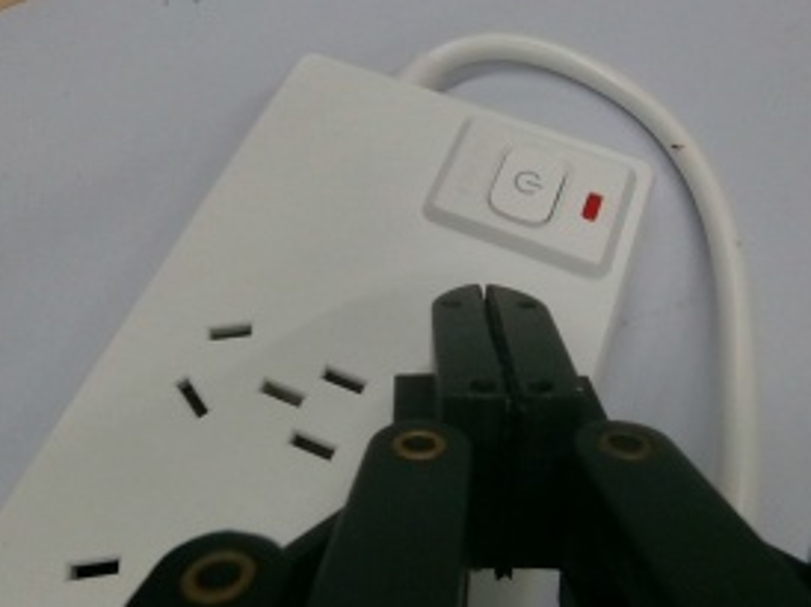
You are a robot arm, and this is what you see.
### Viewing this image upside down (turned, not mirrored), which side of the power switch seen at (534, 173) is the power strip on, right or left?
right

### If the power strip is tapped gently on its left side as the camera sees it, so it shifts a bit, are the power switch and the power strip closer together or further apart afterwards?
closer together

